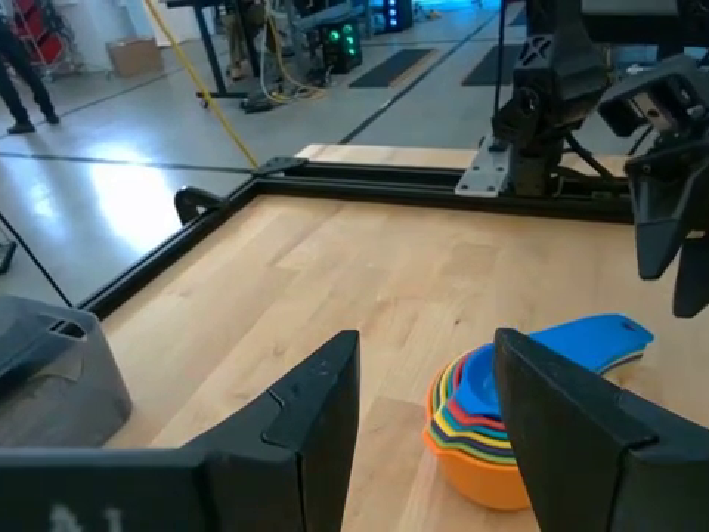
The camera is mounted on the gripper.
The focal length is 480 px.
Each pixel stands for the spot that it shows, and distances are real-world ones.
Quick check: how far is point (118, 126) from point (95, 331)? 4.684 m
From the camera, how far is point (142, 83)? 5.395 m
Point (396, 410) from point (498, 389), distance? 0.253 m
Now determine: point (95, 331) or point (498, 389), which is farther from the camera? Point (95, 331)
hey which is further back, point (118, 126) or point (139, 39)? Point (139, 39)
